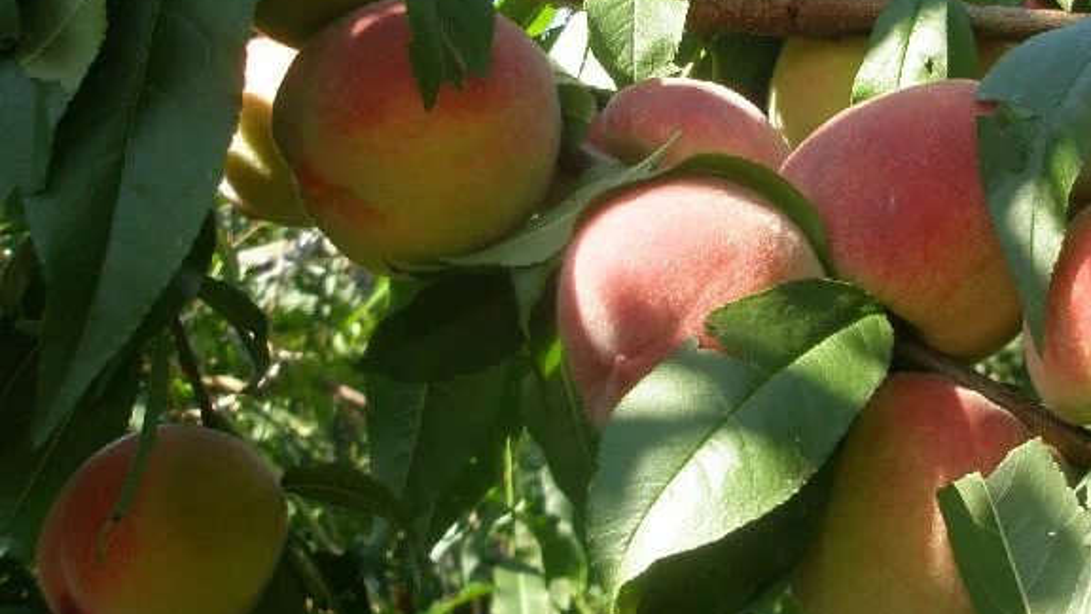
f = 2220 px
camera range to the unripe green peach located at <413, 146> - 519 millimeters.
